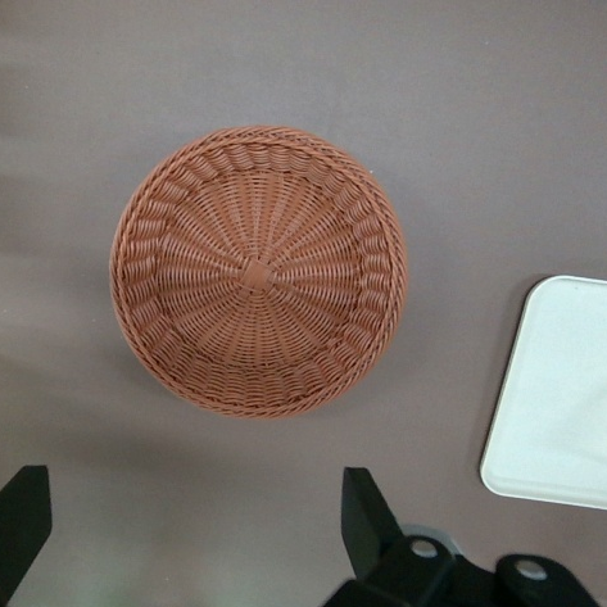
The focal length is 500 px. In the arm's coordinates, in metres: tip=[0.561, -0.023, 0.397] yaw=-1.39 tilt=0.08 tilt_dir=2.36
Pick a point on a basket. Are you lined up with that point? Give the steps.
Basket: at (261, 270)
Going straight down, the gripper lands at: (245, 289)
Offset right in the picture ≈ 0.017 m
Offset up in the picture ≈ 0.020 m
Picture right, in the arm's axes = (cos(yaw), sin(yaw)) = (cos(-1.39), sin(-1.39)) = (0.180, -0.984)
Picture up, in the arm's axes = (-sin(yaw), cos(yaw)) = (0.984, 0.180)
Move = offset right × picture right + offset up × picture up = 0.017 × (0.180, -0.984) + 0.020 × (0.984, 0.180) = (0.023, -0.013) m
Target = tip + move = (0.561, -0.023) + (0.023, -0.013) = (0.584, -0.036) m
Distance to move = √(0.023² + (-0.013)²) = 0.026 m
Lined up (within 0.02 m)? 0.026 ≥ 0.02, so no
